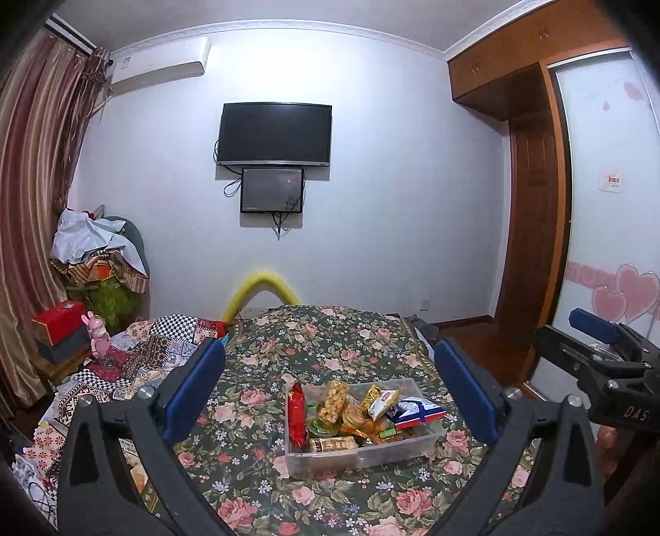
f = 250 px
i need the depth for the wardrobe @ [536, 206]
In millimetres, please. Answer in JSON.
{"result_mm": 1570}
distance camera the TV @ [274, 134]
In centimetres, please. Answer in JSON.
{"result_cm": 141.5}
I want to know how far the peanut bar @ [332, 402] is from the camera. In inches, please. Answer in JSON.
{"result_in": 14.5}
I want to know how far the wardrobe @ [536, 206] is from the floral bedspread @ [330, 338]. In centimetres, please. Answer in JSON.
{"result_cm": 203.2}
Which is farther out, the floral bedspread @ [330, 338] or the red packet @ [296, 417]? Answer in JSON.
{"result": "floral bedspread"}
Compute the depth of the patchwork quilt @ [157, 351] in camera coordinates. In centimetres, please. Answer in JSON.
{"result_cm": 86.6}
